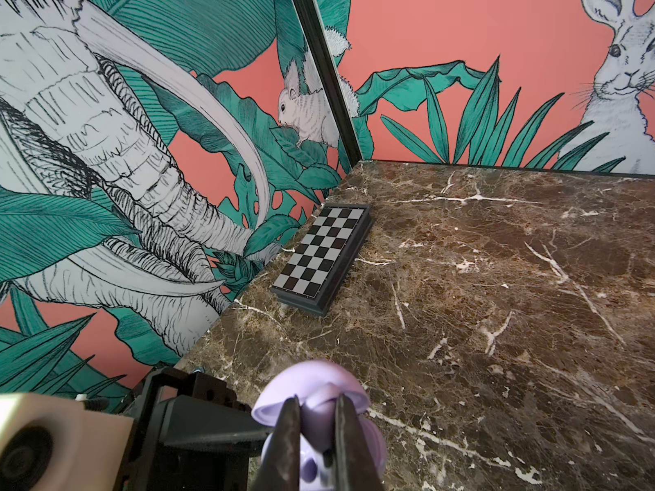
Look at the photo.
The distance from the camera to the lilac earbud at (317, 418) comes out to 94 millimeters.
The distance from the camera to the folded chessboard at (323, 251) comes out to 565 millimeters.
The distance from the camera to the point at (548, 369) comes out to 336 millimeters.
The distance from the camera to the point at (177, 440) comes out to 127 millimeters.
